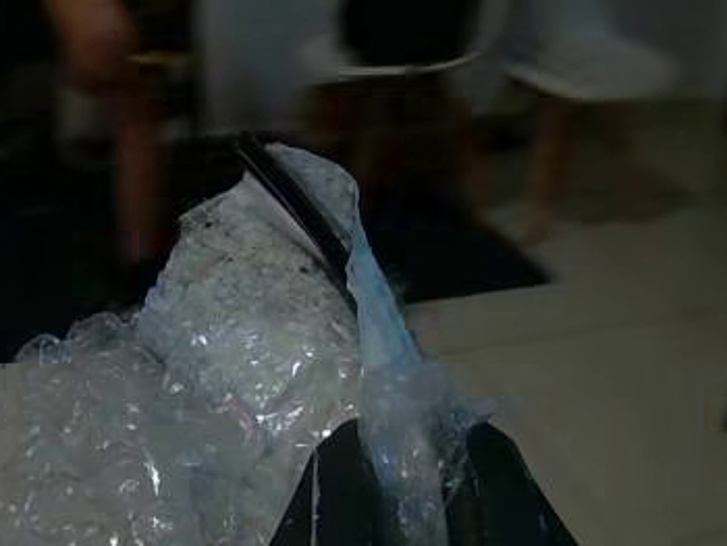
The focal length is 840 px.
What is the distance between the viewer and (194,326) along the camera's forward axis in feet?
0.47

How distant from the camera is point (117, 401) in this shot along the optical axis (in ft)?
0.48

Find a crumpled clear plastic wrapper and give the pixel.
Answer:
(237, 434)

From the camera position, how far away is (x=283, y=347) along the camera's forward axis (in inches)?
5.18

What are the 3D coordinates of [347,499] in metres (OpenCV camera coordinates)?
(-0.001, 0.022, 0.080)

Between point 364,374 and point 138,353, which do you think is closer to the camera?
point 364,374

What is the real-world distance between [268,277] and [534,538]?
7.6 cm

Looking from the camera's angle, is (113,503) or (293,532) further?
(113,503)

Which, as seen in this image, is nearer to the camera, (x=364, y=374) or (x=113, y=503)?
(x=364, y=374)

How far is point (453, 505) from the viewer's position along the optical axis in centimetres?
8.3

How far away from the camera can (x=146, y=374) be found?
14.7cm

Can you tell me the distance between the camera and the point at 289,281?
5.45 inches

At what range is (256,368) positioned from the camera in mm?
133

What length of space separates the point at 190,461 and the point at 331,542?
6.3cm

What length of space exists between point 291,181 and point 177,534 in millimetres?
61

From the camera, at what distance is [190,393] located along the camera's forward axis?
0.458 ft

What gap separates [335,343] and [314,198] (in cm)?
2.9

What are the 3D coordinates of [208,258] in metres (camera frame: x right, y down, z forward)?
(-0.028, -0.002, 0.152)
